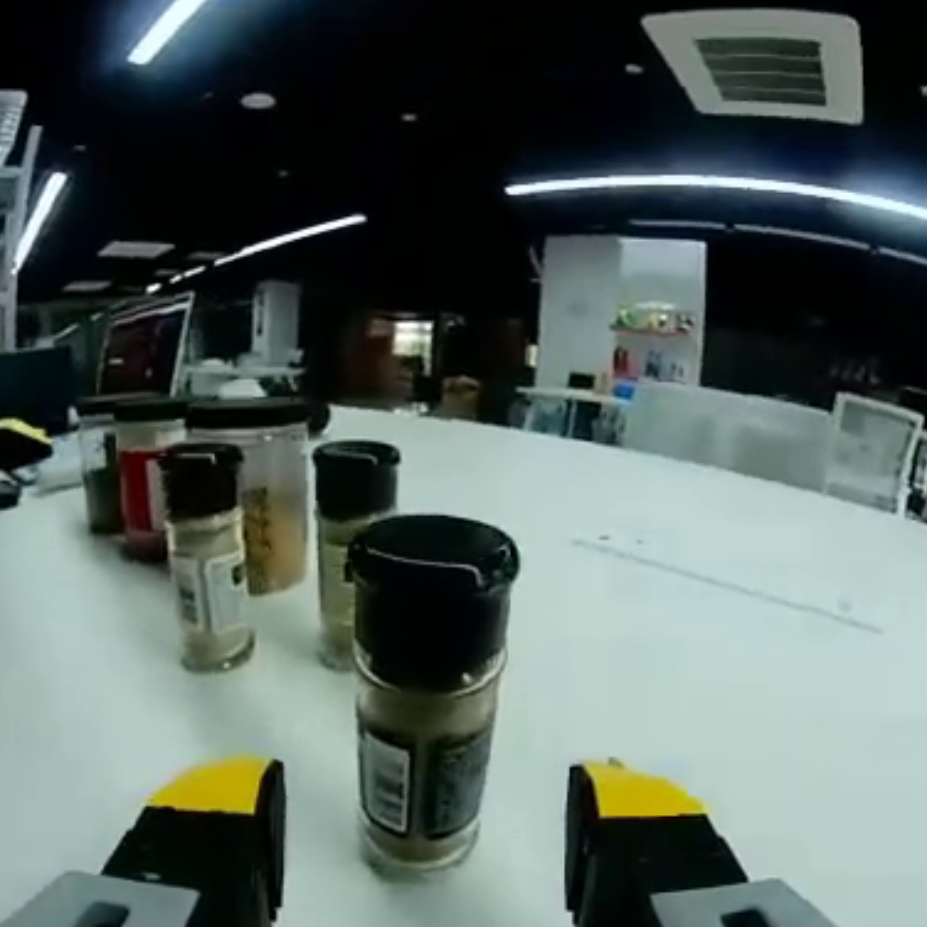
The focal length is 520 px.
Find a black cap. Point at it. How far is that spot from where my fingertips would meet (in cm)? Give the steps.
Where the fingertips would meet: at (466, 735), depth: about 12.8 cm
Black cap: at (430, 575), depth: about 10.9 cm
Ahead = object depth - fingertip depth = 10.9 - 12.8 = -1.9 cm
Right of the fingertips: about -1.0 cm
Down from the fingertips: about -4.4 cm
Total distance = sqrt(ahead^2 + right^2 + down^2) = sqrt((-1.9)^2 + (-1.0)^2 + (-4.4)^2) = 4.9 cm
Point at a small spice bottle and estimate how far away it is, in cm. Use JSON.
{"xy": [200, 472], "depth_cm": 21.4}
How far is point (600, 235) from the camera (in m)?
4.61
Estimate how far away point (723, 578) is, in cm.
37.8
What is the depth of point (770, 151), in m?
2.02
